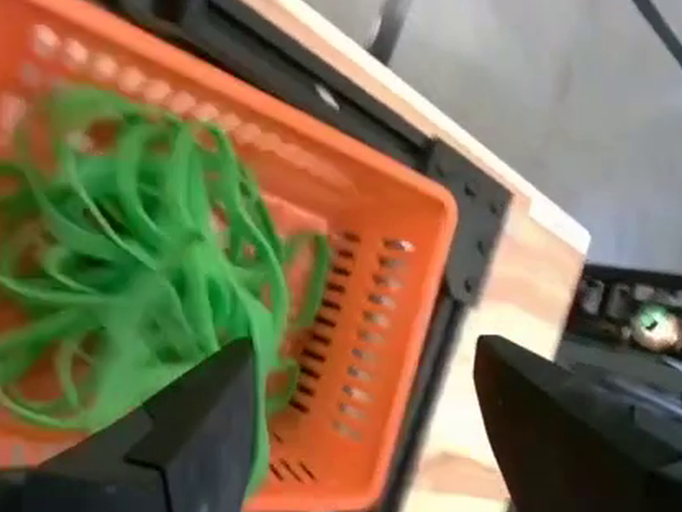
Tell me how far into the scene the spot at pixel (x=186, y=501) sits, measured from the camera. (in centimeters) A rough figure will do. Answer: 6cm.
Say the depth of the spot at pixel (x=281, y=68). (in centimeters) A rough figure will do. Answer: 19cm.
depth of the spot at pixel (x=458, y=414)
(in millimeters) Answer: 297mm.
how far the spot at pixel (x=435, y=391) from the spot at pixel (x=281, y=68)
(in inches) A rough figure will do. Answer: 6in.
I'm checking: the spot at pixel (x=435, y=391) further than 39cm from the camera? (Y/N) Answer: N.
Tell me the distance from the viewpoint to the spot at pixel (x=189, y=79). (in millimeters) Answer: 131mm.
